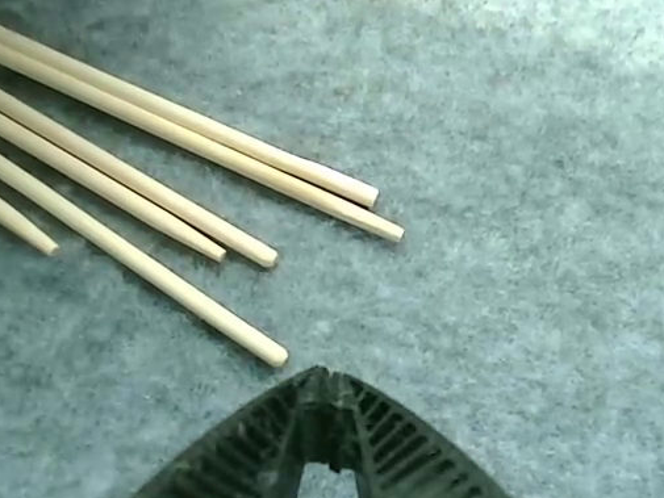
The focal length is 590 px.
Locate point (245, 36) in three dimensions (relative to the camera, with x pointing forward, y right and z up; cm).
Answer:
(19.4, -2.7, 6.8)

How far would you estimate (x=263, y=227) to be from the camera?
17.4cm

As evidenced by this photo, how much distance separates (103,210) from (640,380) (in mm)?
161

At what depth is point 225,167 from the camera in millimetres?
180

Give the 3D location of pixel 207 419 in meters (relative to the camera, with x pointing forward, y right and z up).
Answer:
(0.158, -0.033, -0.045)

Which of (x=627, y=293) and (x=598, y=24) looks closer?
(x=627, y=293)

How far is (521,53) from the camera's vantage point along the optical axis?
0.195 meters

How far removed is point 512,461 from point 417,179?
0.281ft

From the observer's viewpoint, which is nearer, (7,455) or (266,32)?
(7,455)

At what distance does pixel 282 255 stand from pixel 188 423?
0.052 meters

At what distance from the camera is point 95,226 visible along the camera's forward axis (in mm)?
170

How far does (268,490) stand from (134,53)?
15.0cm

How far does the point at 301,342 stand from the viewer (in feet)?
0.539

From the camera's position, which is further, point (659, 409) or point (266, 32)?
point (266, 32)

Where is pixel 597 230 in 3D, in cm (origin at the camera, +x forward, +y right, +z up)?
(17.7, 8.1, 0.6)

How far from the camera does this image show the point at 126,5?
197mm

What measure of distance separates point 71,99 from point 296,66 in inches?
2.68

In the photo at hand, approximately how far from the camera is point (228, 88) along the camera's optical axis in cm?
18.8

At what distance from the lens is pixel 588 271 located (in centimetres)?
17.3

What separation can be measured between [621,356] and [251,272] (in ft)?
0.356

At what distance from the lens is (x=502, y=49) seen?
0.642ft
